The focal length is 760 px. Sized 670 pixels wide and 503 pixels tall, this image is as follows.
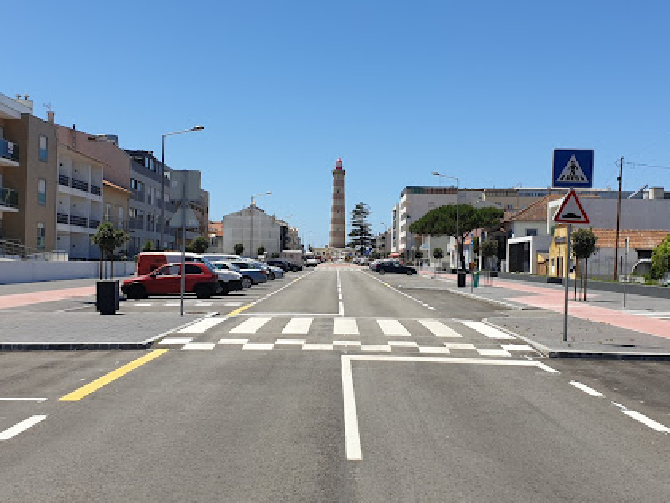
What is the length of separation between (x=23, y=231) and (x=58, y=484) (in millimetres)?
43849

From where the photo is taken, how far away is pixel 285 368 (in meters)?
11.1

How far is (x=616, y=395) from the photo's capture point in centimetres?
942

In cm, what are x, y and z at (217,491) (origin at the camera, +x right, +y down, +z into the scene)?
(-81, 164, 518)

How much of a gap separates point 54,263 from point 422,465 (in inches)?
1631

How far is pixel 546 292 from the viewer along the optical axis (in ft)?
133

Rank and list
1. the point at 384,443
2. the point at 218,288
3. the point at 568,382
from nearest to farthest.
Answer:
the point at 384,443 → the point at 568,382 → the point at 218,288

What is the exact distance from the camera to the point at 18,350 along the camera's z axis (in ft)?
42.8

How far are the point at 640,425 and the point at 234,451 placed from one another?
4.14 meters

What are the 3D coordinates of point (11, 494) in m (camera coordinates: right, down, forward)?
(-2.15, 1.62, 5.07)

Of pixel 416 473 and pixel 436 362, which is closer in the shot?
pixel 416 473

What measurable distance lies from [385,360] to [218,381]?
3.18m

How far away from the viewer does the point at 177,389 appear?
9.30 metres

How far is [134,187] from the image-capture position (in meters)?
74.9

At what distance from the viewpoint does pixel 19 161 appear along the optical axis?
46017mm

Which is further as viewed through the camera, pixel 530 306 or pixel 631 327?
pixel 530 306

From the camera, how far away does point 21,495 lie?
16.5 ft

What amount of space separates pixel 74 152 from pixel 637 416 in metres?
52.4

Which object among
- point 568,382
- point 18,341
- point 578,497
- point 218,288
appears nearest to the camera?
point 578,497

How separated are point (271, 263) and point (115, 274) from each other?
22170 millimetres

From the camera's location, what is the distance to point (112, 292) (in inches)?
788

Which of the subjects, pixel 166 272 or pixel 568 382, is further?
pixel 166 272

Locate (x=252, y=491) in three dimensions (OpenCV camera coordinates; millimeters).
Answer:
(-566, 1640, 5184)
